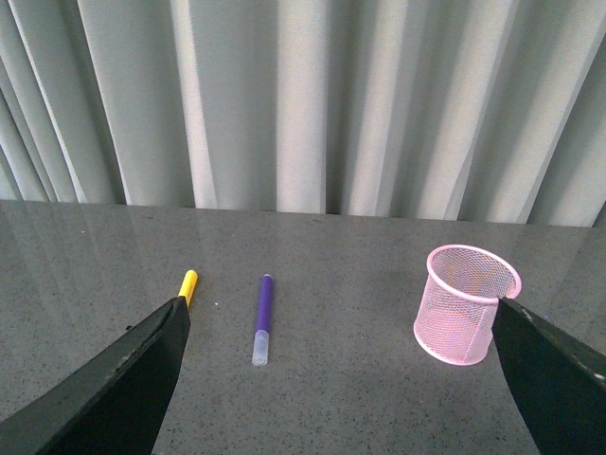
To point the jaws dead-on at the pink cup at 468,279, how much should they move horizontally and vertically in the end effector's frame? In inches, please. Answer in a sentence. To center the pink cup at 468,279 on the tool axis, the gripper moves 6.9 inches to the right and 7.3 inches down.
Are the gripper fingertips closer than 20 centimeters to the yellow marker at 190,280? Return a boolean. False
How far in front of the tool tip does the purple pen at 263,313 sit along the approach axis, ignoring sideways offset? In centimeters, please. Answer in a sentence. Looking down the gripper's axis, the fingertips are behind the purple pen at 263,313 by 25.5 centimeters.
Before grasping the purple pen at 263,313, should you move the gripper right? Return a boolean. False
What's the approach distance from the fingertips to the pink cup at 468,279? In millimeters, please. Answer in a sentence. The along-axis distance from the fingertips to the pink cup at 468,279 works out to 260 millimeters.
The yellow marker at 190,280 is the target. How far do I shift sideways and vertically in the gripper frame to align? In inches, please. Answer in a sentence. Aligning the claw with the yellow marker at 190,280 in gripper coordinates takes 5.9 inches to the left and 8.8 inches down.
